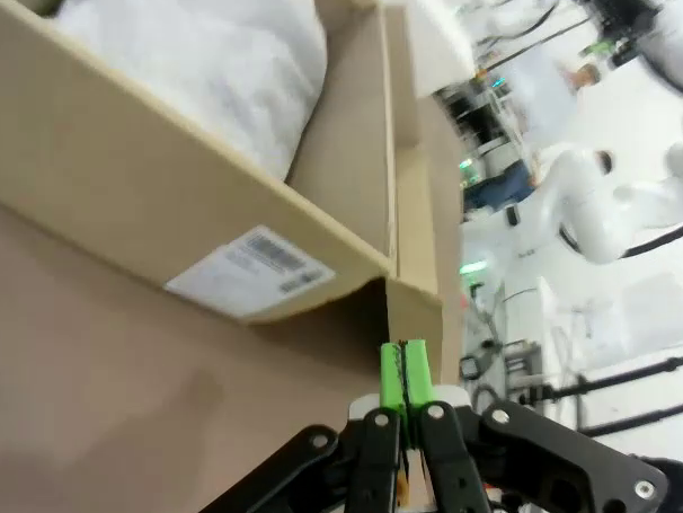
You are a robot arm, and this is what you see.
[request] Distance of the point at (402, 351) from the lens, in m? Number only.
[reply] 0.144
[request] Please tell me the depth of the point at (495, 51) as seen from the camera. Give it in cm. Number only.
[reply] 234.6
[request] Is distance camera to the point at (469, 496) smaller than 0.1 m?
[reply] yes
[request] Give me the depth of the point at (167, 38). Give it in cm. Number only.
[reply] 17.1
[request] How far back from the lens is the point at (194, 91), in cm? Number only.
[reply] 18.6
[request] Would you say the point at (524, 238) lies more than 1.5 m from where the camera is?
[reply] no
